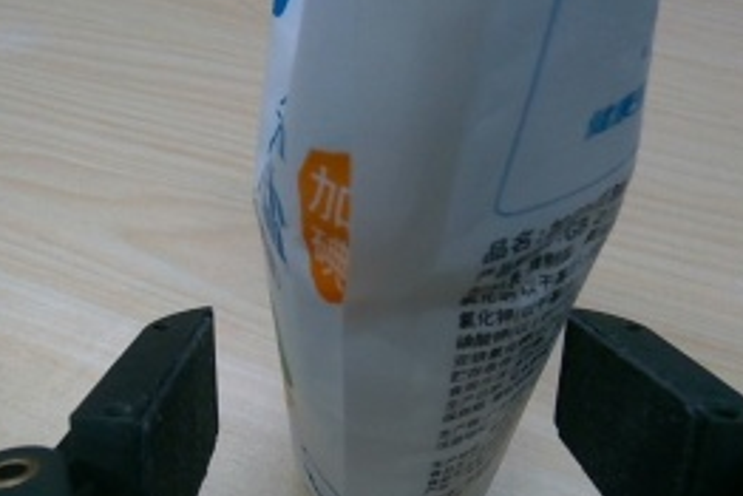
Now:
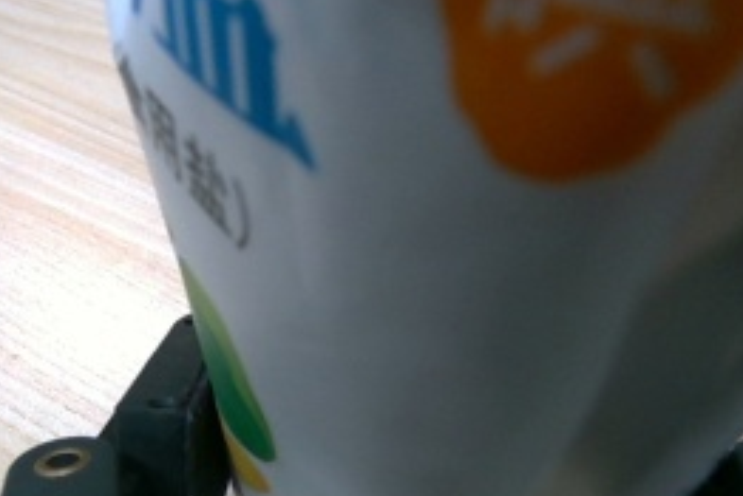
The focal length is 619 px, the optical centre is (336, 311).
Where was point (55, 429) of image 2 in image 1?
out of view
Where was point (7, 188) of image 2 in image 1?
out of view
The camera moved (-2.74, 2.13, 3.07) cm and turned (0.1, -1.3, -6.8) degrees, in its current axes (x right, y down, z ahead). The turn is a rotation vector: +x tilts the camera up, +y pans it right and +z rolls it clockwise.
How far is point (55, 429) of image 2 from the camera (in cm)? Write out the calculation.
Match in image 1: out of view, so can't triangulate
Estimated depth ~ 12.3 cm
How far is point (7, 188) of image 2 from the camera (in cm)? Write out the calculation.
Match in image 1: out of view, so can't triangulate
Estimated depth ~ 16.4 cm
